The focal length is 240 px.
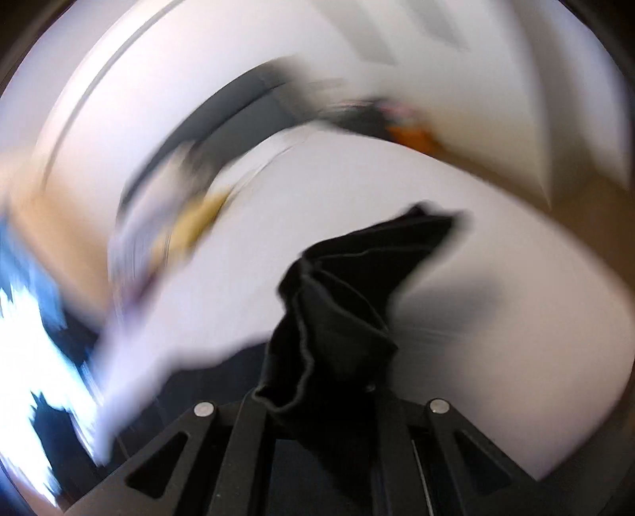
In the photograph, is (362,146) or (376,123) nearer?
(362,146)

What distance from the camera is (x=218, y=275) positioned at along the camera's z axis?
2.015 ft

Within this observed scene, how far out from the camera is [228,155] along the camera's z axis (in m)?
1.68

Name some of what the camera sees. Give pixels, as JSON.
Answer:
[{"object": "black pants", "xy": [337, 309]}]

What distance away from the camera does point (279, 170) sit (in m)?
1.03

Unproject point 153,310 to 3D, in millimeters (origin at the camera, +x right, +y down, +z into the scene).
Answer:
(-666, 136, 835)

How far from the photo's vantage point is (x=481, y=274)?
212 mm

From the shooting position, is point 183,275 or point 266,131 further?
point 266,131

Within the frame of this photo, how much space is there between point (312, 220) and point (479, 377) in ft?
1.40

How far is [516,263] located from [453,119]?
1.55 metres

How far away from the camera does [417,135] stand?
1478mm

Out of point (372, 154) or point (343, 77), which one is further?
point (343, 77)

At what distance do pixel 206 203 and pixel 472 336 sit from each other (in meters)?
1.19

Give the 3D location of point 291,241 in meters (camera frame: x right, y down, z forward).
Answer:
(-0.051, -0.073, 0.499)

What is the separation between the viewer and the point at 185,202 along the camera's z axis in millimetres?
1383

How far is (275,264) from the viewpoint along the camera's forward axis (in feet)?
1.54

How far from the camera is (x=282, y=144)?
141.1cm

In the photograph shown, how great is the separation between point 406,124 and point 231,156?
4.455 feet
